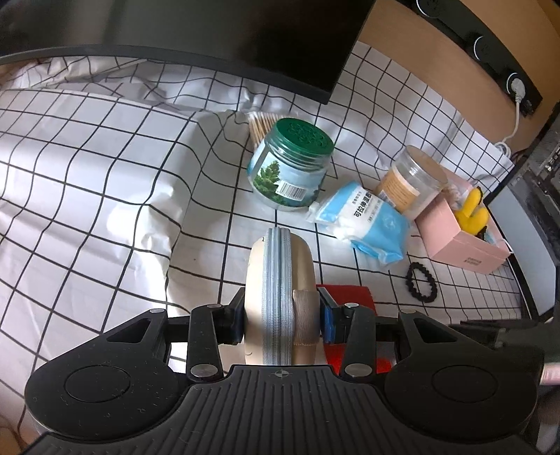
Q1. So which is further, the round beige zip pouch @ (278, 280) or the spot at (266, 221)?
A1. the spot at (266, 221)

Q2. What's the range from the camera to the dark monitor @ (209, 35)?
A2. 0.250 m

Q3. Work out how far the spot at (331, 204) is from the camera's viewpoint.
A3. 0.271 m

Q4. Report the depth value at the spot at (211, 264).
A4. 0.215 m

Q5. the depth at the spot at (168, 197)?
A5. 0.208 m

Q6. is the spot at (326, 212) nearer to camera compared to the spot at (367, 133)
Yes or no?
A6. yes

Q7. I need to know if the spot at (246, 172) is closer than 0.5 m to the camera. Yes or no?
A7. yes

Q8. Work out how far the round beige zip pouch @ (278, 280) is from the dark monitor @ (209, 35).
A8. 0.310 m

